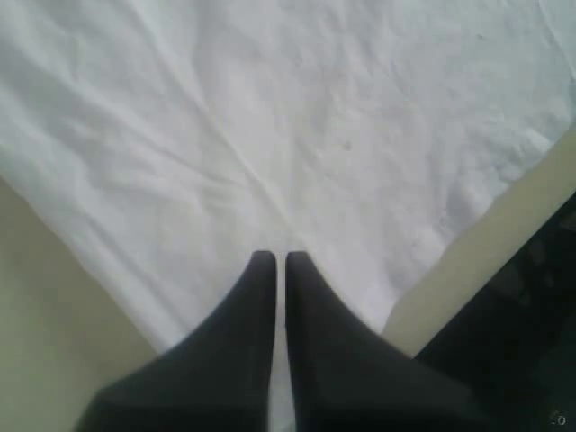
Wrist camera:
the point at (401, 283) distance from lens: 29 centimeters
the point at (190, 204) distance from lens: 23 centimeters
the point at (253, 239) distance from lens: 25 centimeters
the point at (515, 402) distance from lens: 32 centimeters
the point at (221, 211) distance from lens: 24 centimeters
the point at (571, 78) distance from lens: 34 centimeters
